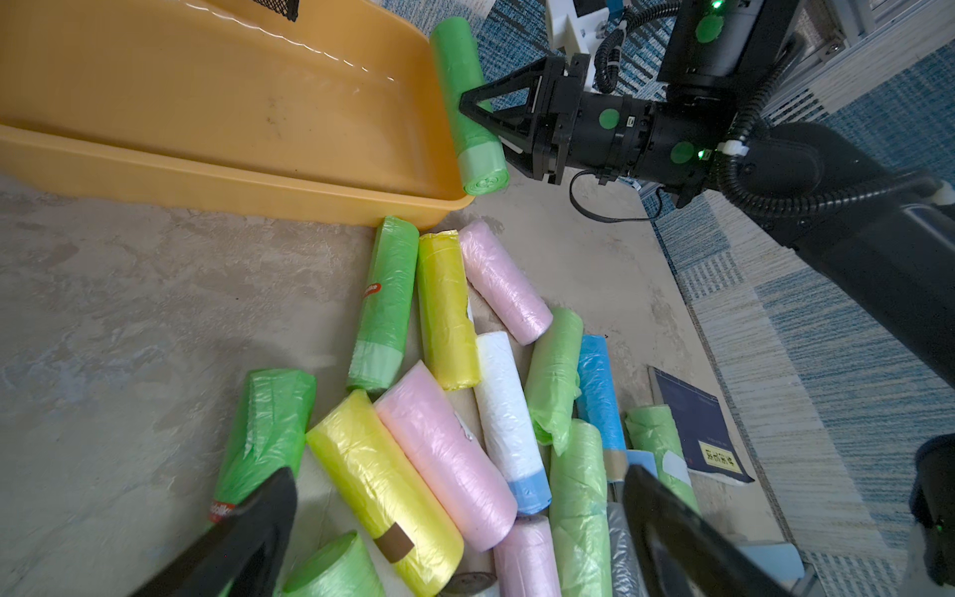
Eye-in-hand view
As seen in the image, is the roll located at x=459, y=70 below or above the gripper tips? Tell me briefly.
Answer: The roll located at x=459, y=70 appears above the gripper tips in the image.
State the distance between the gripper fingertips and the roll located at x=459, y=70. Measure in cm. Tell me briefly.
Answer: Around 31.5 cm to the roll located at x=459, y=70.
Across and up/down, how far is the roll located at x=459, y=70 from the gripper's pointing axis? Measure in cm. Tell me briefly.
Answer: You'd move 0.2 cm left and 11.8 cm up.
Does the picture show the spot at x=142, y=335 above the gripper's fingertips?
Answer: Yes.
